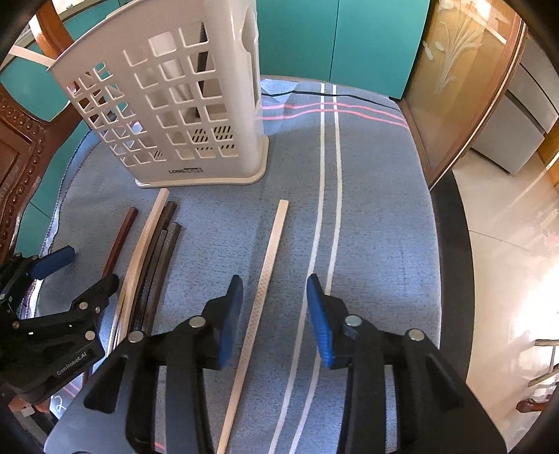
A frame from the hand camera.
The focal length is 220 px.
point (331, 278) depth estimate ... 5 inches
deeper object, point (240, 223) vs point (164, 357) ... point (240, 223)
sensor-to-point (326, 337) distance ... 3 inches
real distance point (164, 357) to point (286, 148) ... 7 inches
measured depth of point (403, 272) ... 5 inches
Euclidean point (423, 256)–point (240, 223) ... 5 inches
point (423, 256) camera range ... 5 inches
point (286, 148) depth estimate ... 7 inches
